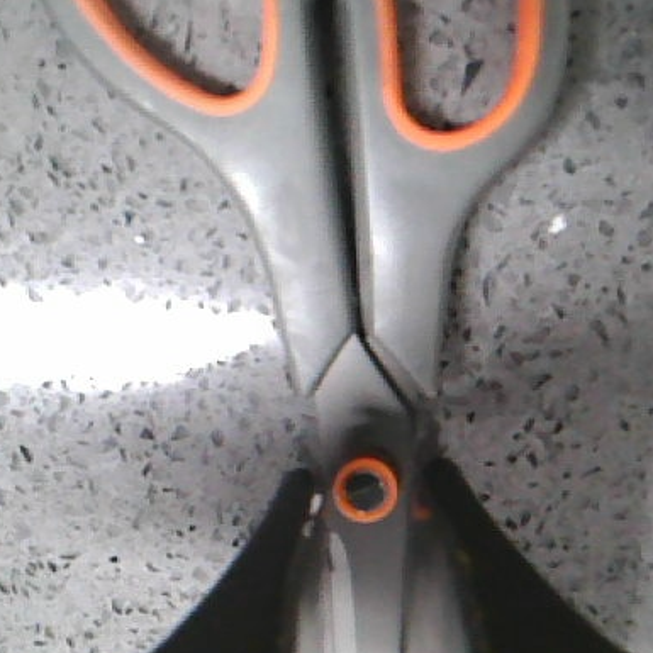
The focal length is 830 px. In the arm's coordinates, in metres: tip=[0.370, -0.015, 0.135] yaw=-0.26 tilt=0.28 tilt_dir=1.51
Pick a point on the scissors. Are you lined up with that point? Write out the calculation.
Scissors: pixel (377, 606)
Spot straight below the gripper: (372, 493)
Gap right in the picture ≈ -0.001 m
Gap up in the picture ≈ -0.021 m
Picture right, in the arm's axes = (cos(yaw), sin(yaw)) = (cos(-0.26), sin(-0.26)) = (0.966, -0.257)
Picture up, in the arm's axes = (-sin(yaw), cos(yaw)) = (0.257, 0.966)
Move = gap right · picture right + gap up · picture up = -0.001 · (0.966, -0.257) + (-0.021) · (0.257, 0.966) = (-0.006, -0.020) m
Target = tip + move = (0.370, -0.015) + (-0.006, -0.020) = (0.364, -0.035) m
Length of the move = √((-0.006)² + (-0.020)²) = 0.021 m
Lined up (within 0.02 m)? 0.021 ≥ 0.02, so no
